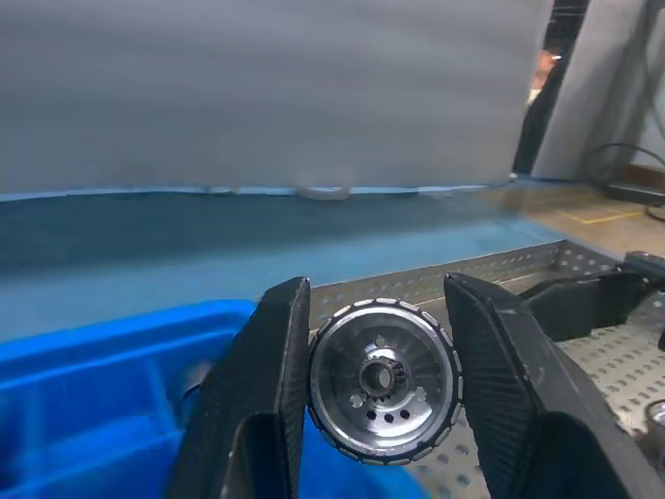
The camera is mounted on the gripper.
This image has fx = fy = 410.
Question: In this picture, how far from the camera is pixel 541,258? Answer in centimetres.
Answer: It's about 48.9 centimetres away.

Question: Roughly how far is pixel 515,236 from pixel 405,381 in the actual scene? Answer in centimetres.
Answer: About 58.8 centimetres, straight-line.

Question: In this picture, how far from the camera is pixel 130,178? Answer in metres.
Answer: Roughly 0.535 metres.

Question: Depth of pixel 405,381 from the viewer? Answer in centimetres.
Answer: Depth: 8.8 centimetres.

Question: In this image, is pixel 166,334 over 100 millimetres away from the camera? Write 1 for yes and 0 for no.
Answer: 1

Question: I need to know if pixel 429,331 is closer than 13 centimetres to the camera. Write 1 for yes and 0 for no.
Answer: 1

